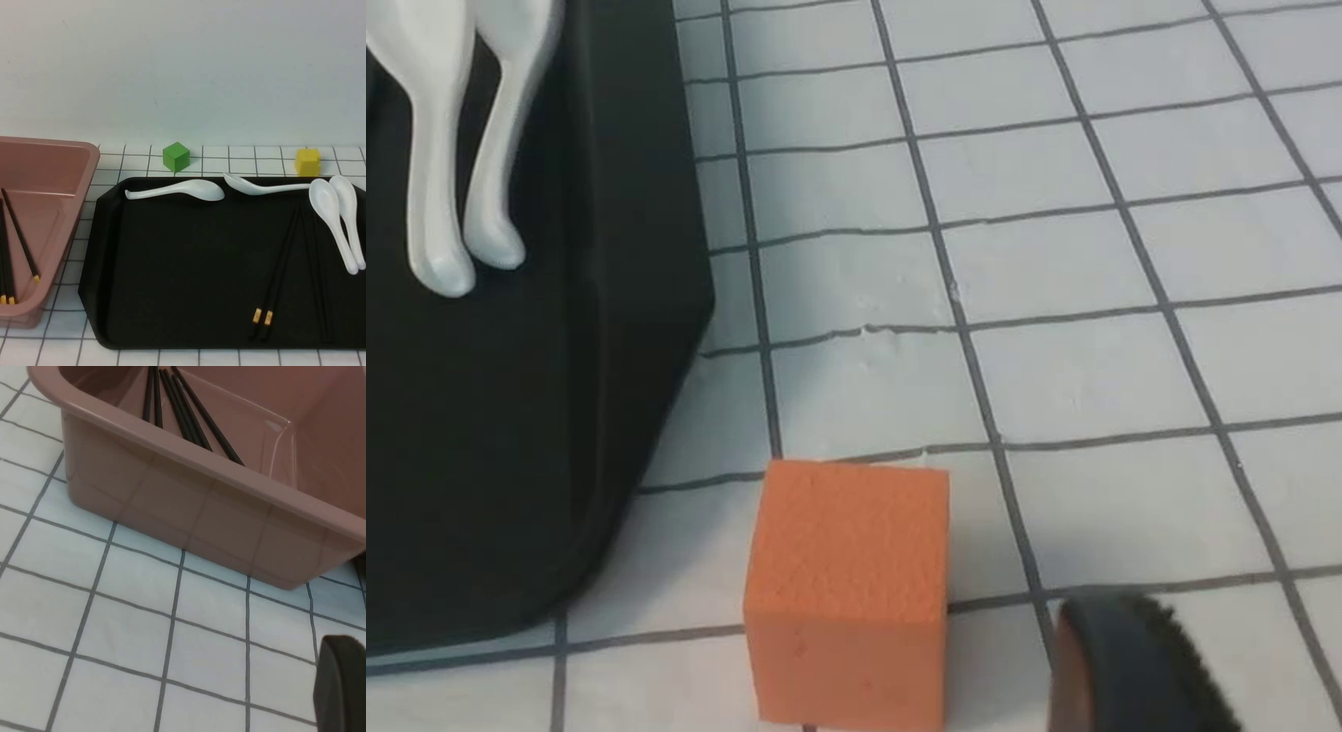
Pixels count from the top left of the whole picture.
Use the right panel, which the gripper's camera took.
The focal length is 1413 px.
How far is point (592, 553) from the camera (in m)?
0.264
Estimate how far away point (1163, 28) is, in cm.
38.2
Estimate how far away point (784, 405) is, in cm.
30.1
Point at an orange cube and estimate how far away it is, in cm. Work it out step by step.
Location: (850, 591)
Edge pixels: (842, 729), (850, 461)
Apparent span = sqrt((850 - 842)**2 + (729 - 461)**2) = 268 px
True span ~ 4.6 cm
Distance from the camera = focal length * true span / apparent span = 1413 * 4.6 / 268 = 24.3 cm
